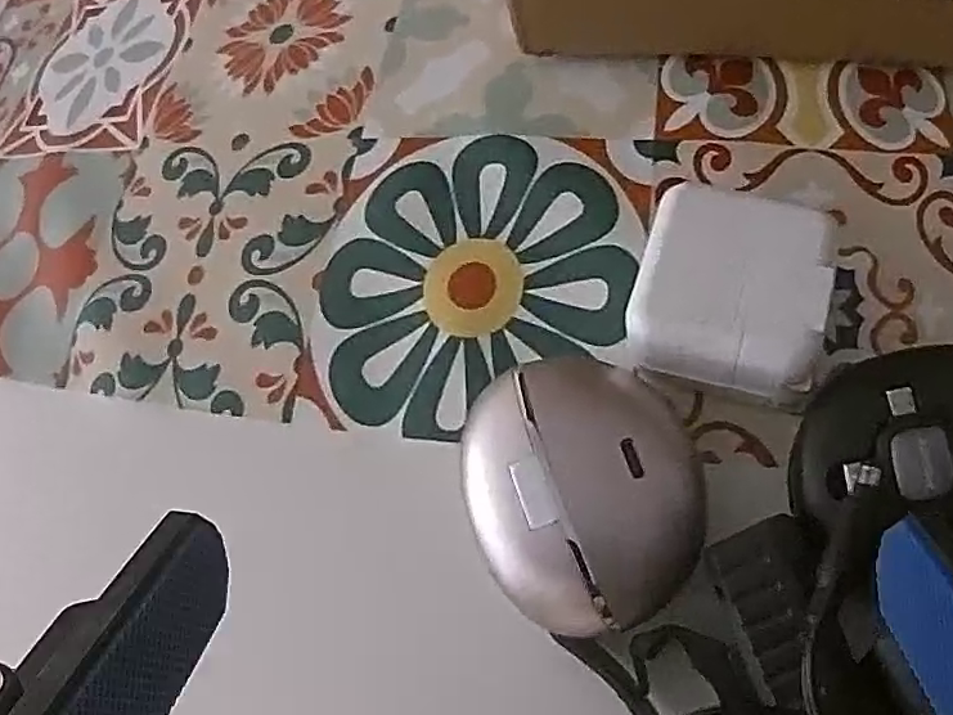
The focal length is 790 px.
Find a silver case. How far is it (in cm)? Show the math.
Pixel: (581, 515)
Opposite edges: (538, 361), (631, 626)
Size in the image = sqrt((631 - 538)**2 + (626 - 361)**2) = 281 px
True size ~ 6.0 cm
Distance from the camera = focal length * true size / size in the image = 790 * 6.0 / 281 = 16.9 cm
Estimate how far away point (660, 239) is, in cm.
17.8
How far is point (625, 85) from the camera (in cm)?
23.3
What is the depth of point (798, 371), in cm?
16.2
